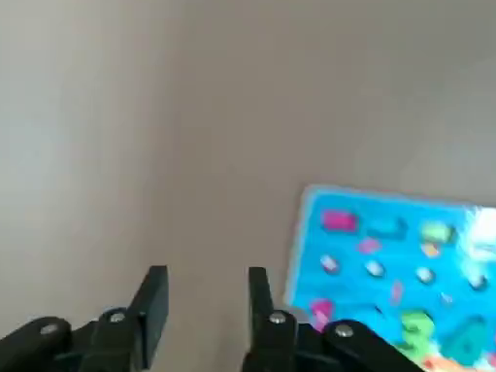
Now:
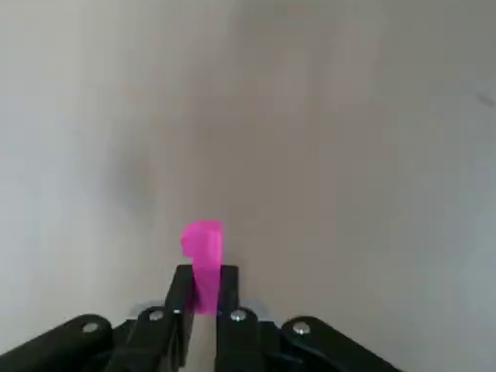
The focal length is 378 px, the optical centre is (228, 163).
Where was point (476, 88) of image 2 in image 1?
out of view
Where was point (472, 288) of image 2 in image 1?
[154, 132]
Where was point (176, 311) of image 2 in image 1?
on the gripper
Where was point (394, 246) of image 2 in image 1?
[85, 94]
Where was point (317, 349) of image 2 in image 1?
on the gripper
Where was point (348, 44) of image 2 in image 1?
out of view
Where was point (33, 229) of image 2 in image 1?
out of view
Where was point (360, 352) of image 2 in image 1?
on the gripper
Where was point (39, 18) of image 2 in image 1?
out of view
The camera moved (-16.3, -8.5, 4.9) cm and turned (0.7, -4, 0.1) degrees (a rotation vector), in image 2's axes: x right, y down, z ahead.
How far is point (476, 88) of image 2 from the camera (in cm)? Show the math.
In image 1: out of view, so can't triangulate
Depth by eye ≈ 18.2 cm
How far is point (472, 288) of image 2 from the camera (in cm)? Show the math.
In image 1: (154, 132)
Lens distortion: small
With the camera's turn undone = (154, 132) rotated by (-0.7, 4, -0.1) degrees = (181, 137)
Parallax in x = 181 − 472 = -291 px
Pixels from centre = 181 − 228 = -47 px
Depth = (focal length × move right − pixels from centre × move ahead) ÷ parallax = (378 × (-16.3) − (-47) × 4.9) ÷ (-291) = (-6161.4 − (-230.3)) ÷ (-291) = -5931.1 ÷ (-291) = 20.4 cm
